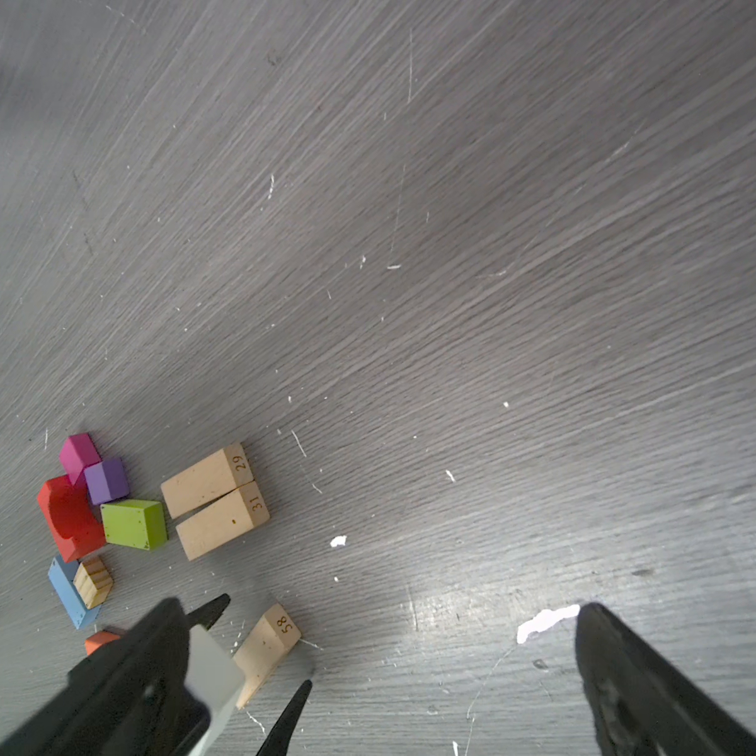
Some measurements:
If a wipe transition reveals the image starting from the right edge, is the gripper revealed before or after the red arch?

before

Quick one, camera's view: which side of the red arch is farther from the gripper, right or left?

left

